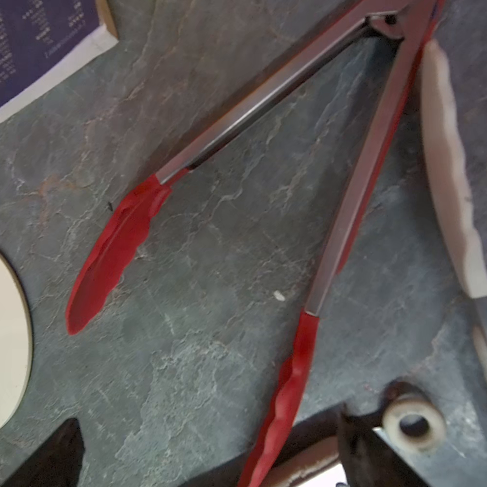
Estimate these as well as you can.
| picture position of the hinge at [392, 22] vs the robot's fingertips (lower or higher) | higher |
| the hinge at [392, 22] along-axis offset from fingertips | 0.103 meters |
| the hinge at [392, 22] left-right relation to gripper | right |
